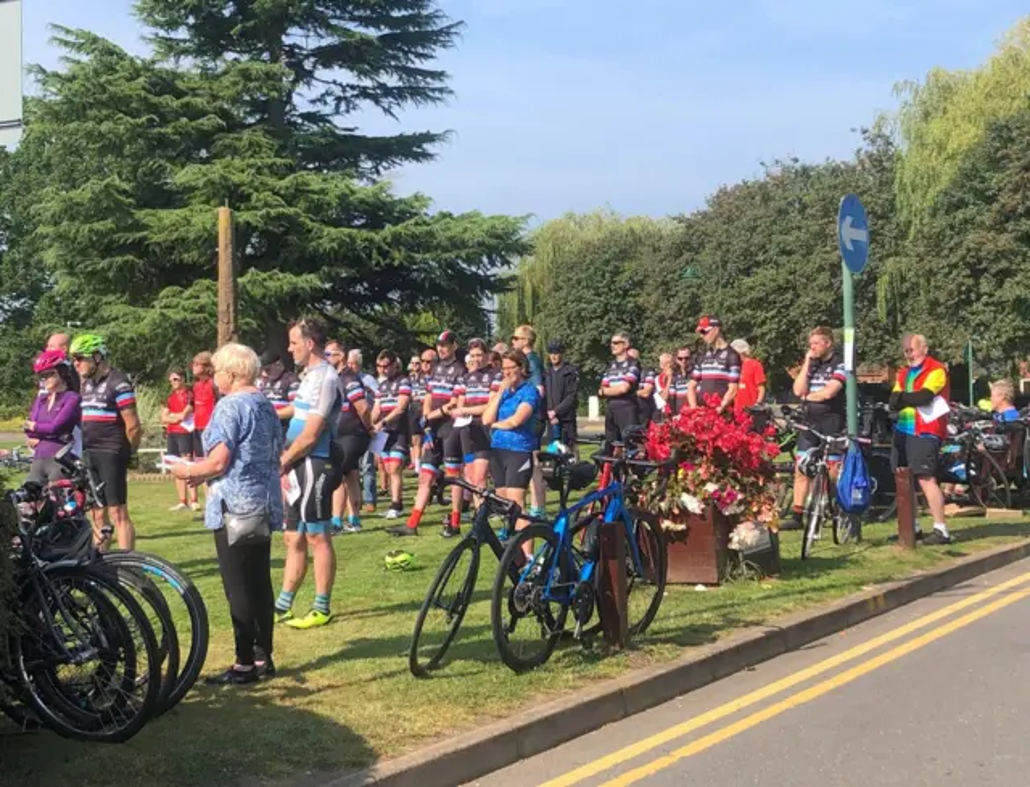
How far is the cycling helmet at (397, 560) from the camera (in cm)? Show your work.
Edges: (383, 560), (414, 560)
Real span ≈ 25.9 cm
Apparent span = 414 - 383 = 31 px
Focal length ≈ 1130 px
Distance = focal length * real span / apparent span = 1130 * 25.9 / 31 = 944.1 cm
